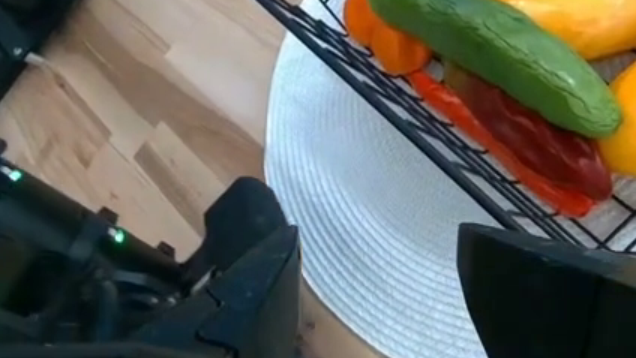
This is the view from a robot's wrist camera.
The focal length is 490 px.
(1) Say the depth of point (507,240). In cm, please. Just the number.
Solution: 8.7
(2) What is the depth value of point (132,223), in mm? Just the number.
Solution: 425
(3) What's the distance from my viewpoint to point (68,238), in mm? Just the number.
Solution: 217
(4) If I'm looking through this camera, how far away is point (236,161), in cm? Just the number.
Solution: 39.3
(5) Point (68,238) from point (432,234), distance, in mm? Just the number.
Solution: 202
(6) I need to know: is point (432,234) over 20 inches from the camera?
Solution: No.
